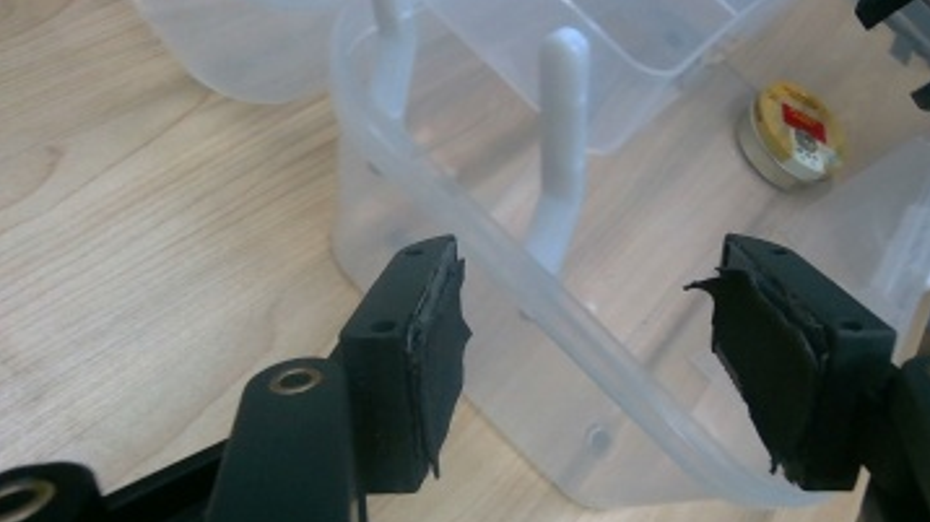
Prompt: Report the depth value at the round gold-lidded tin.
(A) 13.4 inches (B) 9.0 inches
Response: A

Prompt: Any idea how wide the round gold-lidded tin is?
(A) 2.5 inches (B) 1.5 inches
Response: A

